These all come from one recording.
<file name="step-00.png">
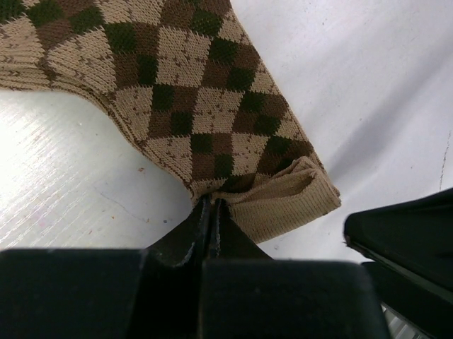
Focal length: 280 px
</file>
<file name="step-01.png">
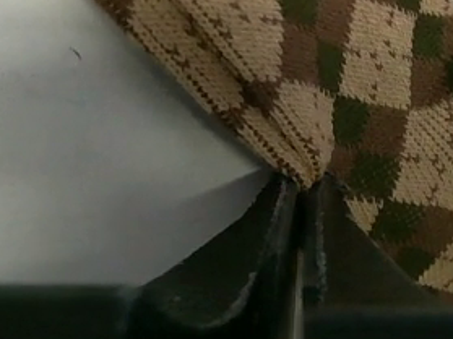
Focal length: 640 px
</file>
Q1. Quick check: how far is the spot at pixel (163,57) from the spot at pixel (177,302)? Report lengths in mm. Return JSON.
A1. {"value_mm": 66}

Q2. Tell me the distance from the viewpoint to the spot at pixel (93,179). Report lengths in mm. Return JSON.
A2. {"value_mm": 130}

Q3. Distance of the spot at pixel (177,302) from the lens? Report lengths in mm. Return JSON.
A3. {"value_mm": 76}

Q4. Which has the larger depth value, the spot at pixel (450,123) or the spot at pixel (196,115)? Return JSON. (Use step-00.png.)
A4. {"value": "spot at pixel (450,123)"}

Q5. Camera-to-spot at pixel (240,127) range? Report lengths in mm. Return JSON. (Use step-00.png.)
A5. {"value_mm": 149}

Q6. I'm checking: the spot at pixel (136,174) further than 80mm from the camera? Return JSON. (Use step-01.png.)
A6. {"value": true}

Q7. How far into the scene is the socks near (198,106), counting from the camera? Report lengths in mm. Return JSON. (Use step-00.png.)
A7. {"value_mm": 139}

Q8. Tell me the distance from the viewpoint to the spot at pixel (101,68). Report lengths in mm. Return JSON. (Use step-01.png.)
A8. {"value_mm": 128}

